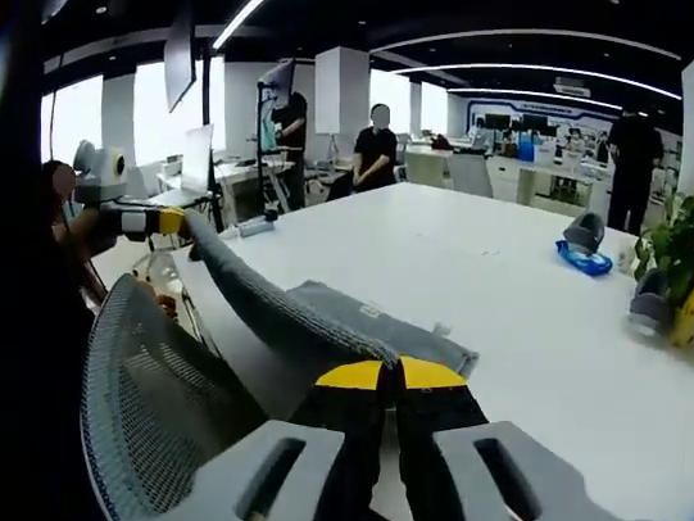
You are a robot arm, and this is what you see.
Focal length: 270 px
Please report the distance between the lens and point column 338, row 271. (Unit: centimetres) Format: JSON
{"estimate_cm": 59.2}
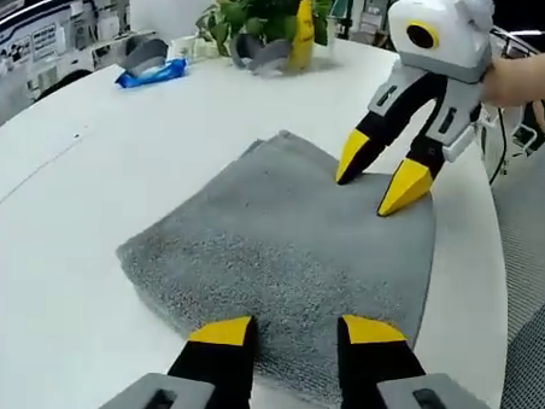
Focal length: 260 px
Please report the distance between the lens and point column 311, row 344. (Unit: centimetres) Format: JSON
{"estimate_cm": 10.9}
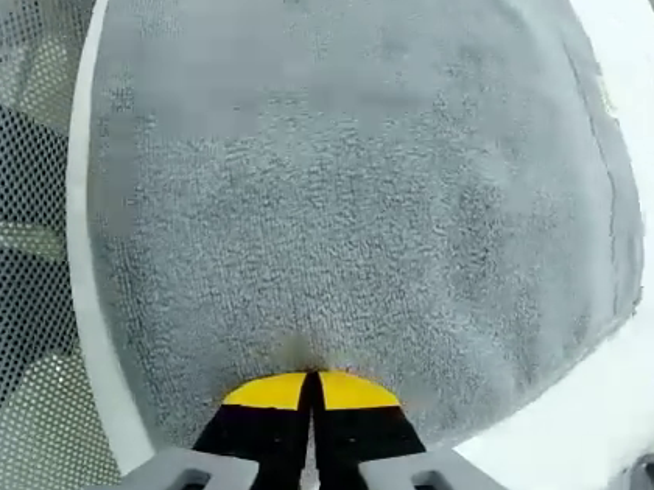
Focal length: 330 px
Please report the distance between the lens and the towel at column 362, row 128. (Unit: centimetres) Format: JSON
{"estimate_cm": 12.6}
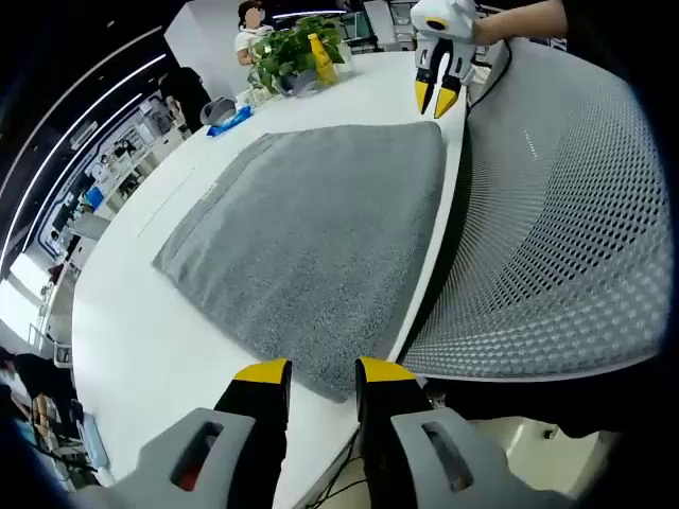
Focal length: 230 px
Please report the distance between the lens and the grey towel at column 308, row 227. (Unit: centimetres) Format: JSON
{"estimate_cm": 22.5}
